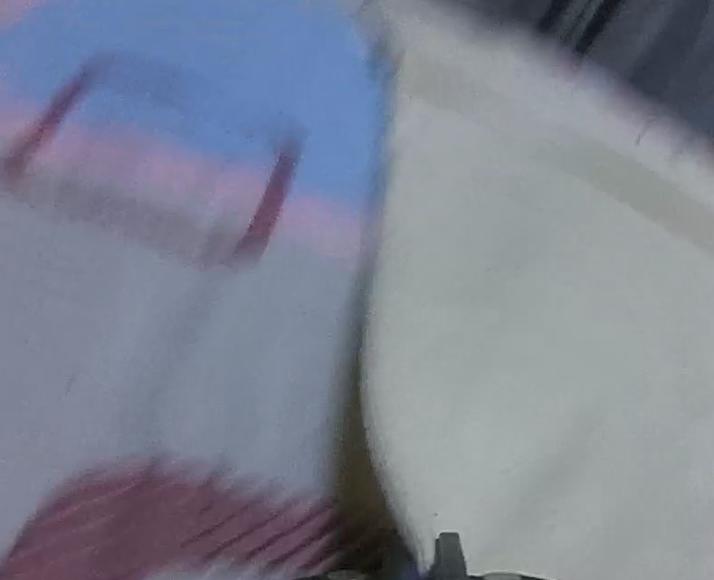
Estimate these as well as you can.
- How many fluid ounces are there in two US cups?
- Two US cups hold 16 US fluid ounces.
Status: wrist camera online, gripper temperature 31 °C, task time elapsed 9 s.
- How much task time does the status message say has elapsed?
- 9 seconds
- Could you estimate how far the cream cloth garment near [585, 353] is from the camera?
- 0.281 meters
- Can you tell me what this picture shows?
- It is a blurry close-up of what look like two pieces of fabric side by side, one plain cream and the other pale with blue, pink and dark red areas, with a bit of the gripper at the bottom edge.
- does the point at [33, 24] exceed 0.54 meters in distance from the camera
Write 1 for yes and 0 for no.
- 0
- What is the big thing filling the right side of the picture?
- It looks like a piece of plain cream cloth with a band near its upper edge.
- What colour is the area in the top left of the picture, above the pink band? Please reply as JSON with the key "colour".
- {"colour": "blue"}
